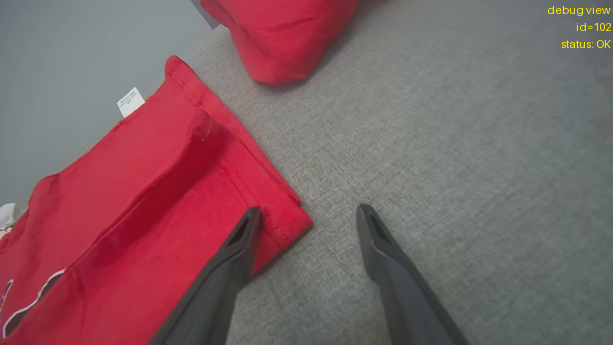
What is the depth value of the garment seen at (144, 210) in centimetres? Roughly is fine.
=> 13
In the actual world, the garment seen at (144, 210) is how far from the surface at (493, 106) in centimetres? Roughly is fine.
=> 18
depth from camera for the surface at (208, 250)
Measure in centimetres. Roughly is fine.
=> 11
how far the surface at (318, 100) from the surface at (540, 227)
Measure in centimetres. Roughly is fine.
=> 12
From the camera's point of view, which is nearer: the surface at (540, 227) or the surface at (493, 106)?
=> surface at (540, 227)
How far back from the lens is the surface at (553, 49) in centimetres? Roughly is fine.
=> 10
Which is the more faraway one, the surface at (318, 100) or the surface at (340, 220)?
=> surface at (318, 100)
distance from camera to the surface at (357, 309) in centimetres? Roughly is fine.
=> 9
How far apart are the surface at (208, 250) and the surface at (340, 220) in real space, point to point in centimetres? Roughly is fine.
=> 7
